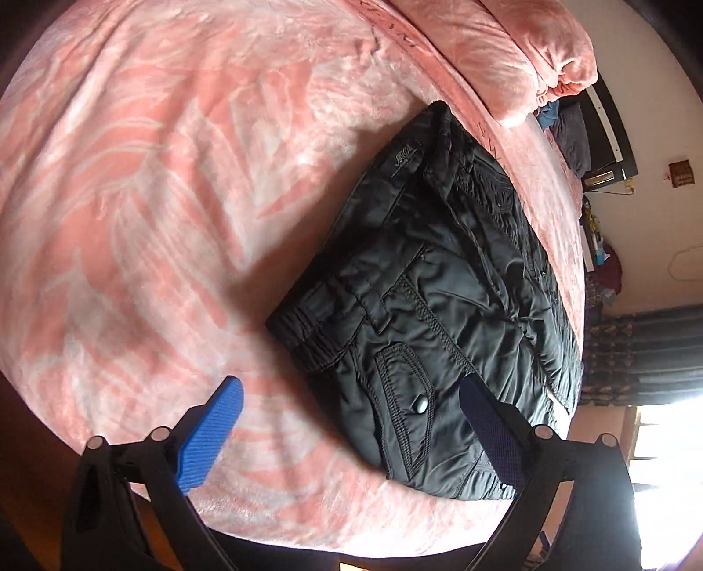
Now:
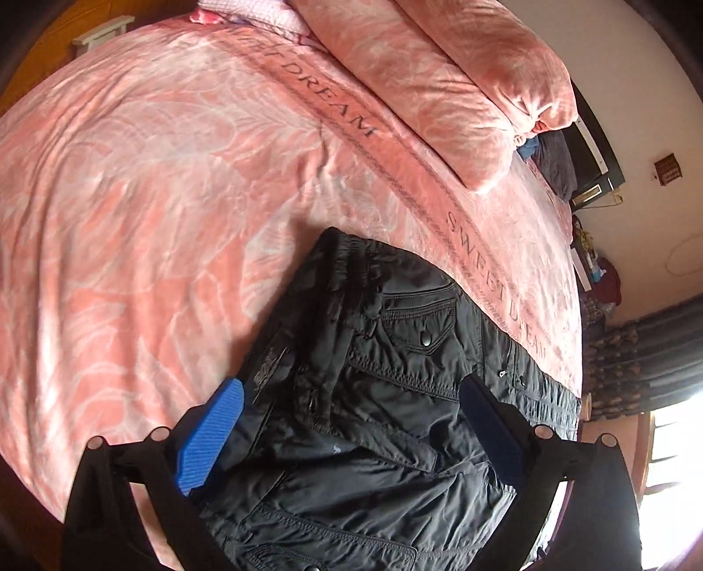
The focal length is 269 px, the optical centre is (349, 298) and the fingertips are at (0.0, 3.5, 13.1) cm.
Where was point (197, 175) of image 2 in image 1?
[272, 22]
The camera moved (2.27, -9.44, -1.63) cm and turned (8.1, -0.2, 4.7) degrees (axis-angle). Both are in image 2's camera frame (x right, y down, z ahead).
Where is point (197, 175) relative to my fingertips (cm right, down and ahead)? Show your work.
Same point in image 1: (272, 22)
Lens distortion: too large to triangulate
Depth ≈ 21.0 cm
Right of the camera ≈ -14.7 cm
Down from the camera ≈ -11.9 cm
Offset = (right, down, depth) − fingertips = (-14.7, -11.9, 21.0) − (0.0, 3.5, 13.1) = (-14.7, -15.4, 7.9) cm
If I closed now, would that point be between the fingertips? no
